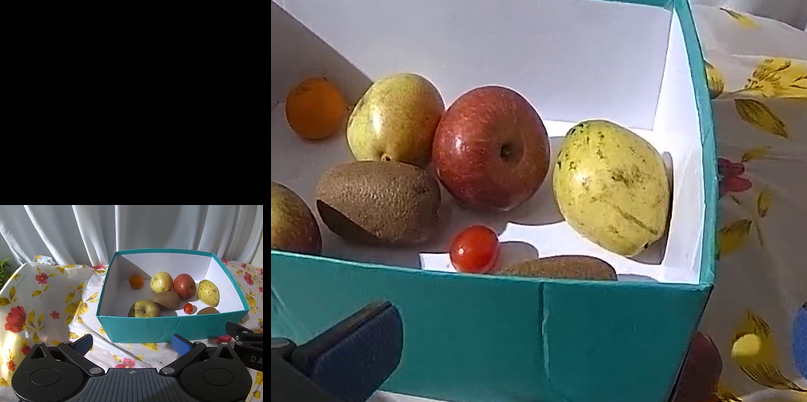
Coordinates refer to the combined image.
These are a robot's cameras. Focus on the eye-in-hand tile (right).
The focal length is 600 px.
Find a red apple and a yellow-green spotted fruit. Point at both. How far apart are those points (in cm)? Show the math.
Red apple: at (492, 146), depth ≈ 31.2 cm
Yellow-green spotted fruit: at (611, 186), depth ≈ 29.6 cm
Offset in the image plane ≈ 6.5 cm
Depth offset = 31.2 - 29.6 = 1.6 cm
Total distance = √(offset in the image plane² + depth offset²) = √(6.5² + 1.6²) = 6.7 cm
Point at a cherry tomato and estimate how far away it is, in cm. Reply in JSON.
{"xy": [473, 248], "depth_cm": 30.0}
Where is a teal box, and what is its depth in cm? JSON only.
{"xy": [460, 331], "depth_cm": 20.6}
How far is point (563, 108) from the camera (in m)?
0.396
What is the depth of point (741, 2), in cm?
50.9
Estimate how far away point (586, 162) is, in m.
0.301
